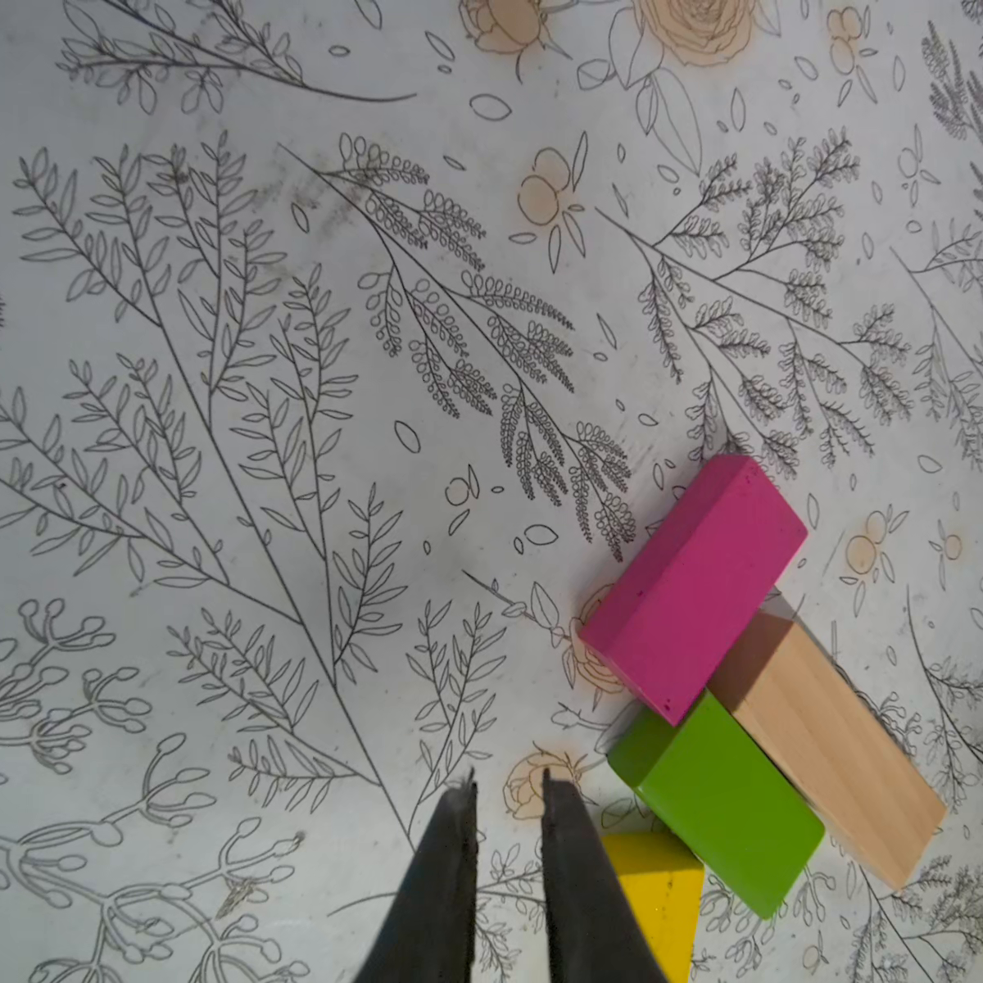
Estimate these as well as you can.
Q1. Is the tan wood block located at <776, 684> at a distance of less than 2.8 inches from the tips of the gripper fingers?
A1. No.

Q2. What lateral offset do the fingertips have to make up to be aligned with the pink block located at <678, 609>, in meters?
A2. Right: 0.045 meters.

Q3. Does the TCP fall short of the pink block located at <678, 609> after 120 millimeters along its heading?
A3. No.

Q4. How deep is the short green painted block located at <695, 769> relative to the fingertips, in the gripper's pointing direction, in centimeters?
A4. 3.3 centimeters.

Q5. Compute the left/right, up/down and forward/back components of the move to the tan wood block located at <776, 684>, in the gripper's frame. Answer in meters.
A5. Right: 0.075 meters, down: 0.021 meters, forward: 0.047 meters.

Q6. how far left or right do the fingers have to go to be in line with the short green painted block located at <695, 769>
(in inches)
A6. Right: 2.0 inches.

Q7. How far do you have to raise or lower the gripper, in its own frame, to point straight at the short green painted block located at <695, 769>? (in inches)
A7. Down: 1.3 inches.

